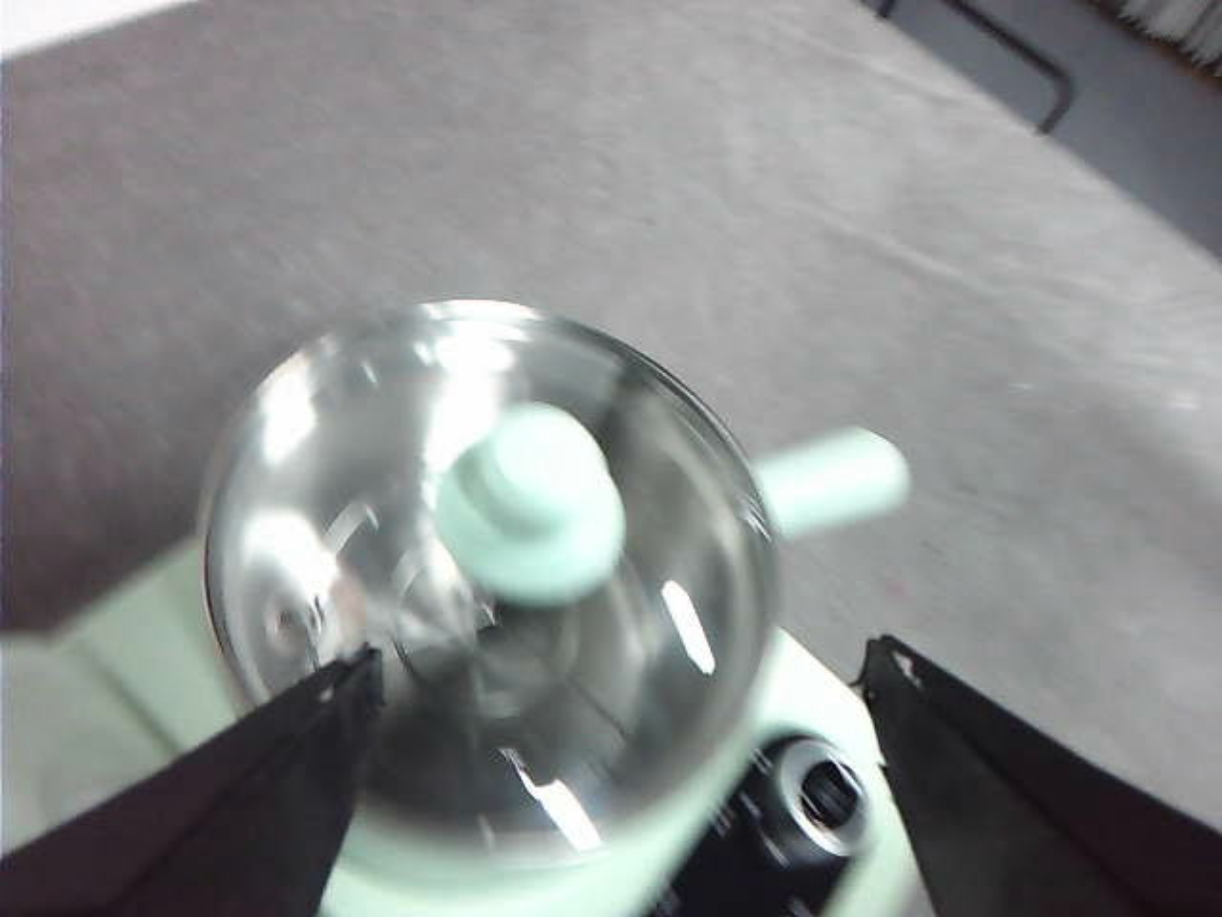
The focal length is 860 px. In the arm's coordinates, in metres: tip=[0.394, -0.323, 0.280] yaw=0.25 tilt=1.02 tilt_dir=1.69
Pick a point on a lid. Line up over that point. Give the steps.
Lid: pixel (312, 543)
Spot straight below the gripper: (534, 854)
Gap right in the picture ≈ -0.066 m
Gap up in the picture ≈ 0.074 m
Picture right, in the arm's axes = (cos(yaw), sin(yaw)) = (cos(0.25), sin(0.25)) = (0.969, 0.247)
Picture up, in the arm's axes = (-sin(yaw), cos(yaw)) = (-0.247, 0.969)
Move = gap right * picture right + gap up * picture up = -0.066 * (0.969, 0.247) + 0.074 * (-0.247, 0.969) = (-0.082, 0.055) m
Goal = tip + move = (0.394, -0.323) + (-0.082, 0.055) = (0.312, -0.268) m
Distance to move = sqrt((-0.082)^2 + 0.055^2) = 0.099 m
Lined up to begin with (within 0.02 m)? 0.099 >= 0.02, so no
